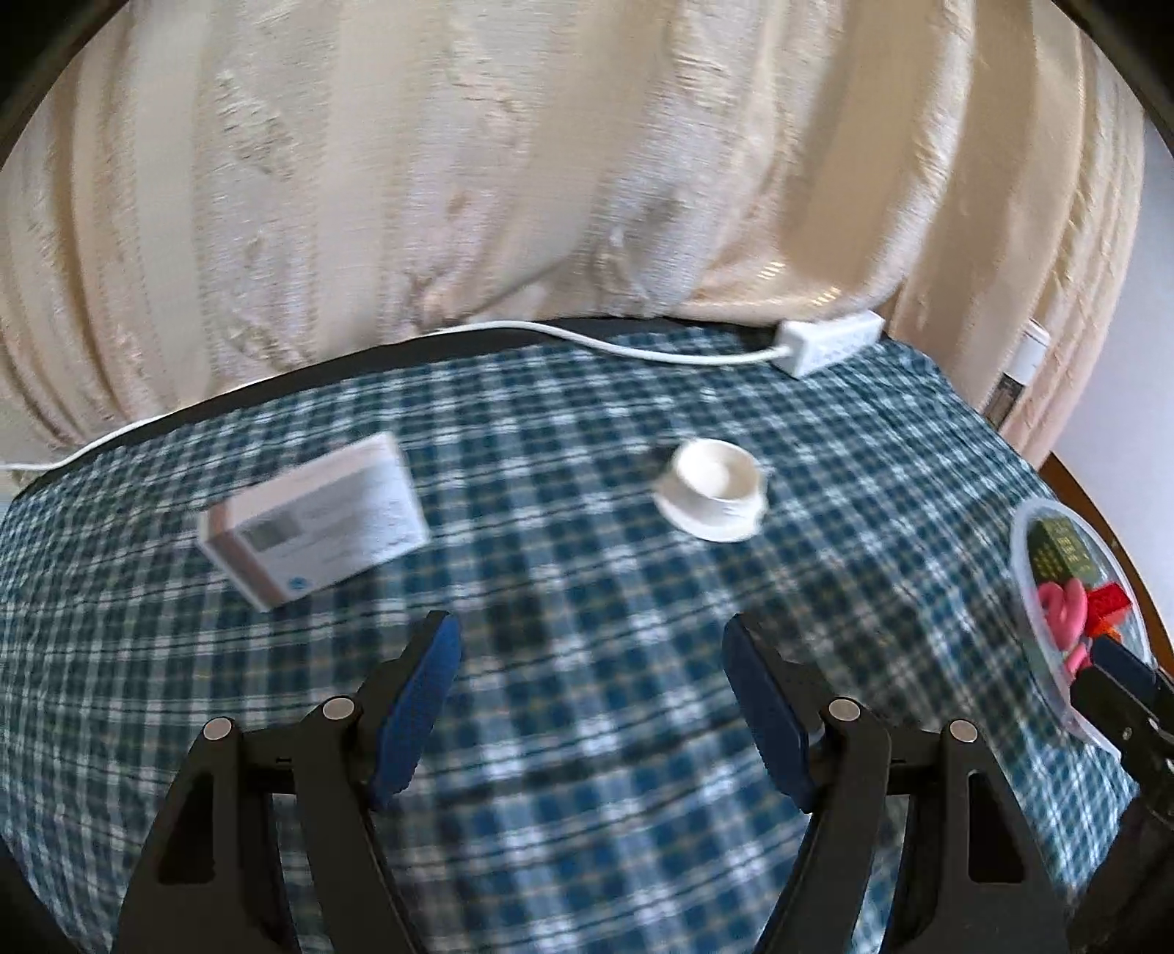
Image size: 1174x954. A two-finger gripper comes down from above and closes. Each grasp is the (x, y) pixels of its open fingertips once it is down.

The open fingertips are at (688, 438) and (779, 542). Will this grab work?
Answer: Yes

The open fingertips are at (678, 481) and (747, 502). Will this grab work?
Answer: No

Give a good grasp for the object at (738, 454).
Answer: [[648, 467], [777, 516]]

